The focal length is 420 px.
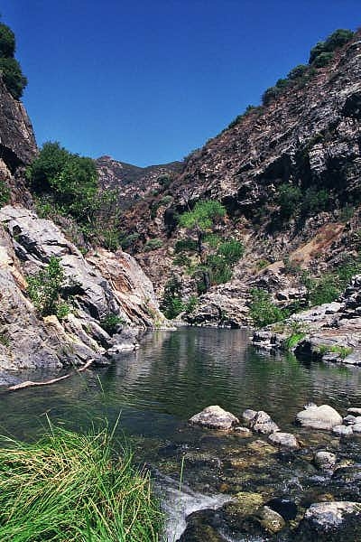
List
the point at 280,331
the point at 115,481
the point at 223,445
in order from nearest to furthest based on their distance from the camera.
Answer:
the point at 115,481 → the point at 223,445 → the point at 280,331

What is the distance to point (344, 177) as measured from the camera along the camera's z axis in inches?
2638

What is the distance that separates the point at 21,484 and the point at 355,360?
2513 centimetres

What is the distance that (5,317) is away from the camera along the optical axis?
66.2 ft

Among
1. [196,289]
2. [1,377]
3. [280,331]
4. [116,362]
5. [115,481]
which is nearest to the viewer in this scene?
[115,481]

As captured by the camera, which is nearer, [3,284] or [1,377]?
[1,377]

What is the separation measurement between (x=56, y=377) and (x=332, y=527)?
14.8m

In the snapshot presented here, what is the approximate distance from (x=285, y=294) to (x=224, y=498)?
167 ft

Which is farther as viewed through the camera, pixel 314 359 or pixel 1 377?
pixel 314 359

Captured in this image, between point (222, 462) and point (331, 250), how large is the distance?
54.0 meters

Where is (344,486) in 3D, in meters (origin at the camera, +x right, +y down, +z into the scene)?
(3.50, 4.60, 9.04)

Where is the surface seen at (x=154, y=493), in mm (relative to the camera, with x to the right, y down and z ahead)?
(-502, 4343, 8258)

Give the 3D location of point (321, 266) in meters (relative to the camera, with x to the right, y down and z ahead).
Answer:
(19.60, -0.56, 58.72)

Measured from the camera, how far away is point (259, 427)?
12789 mm

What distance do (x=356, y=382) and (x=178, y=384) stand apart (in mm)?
8876

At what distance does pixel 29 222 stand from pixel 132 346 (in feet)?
40.7

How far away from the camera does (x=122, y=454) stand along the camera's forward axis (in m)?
10.4

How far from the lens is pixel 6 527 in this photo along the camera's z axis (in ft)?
14.7

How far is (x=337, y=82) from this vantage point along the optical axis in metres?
79.1

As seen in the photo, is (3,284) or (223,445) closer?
(223,445)

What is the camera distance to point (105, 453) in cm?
615

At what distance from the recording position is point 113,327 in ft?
103

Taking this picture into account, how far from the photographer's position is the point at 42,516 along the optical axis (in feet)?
15.1
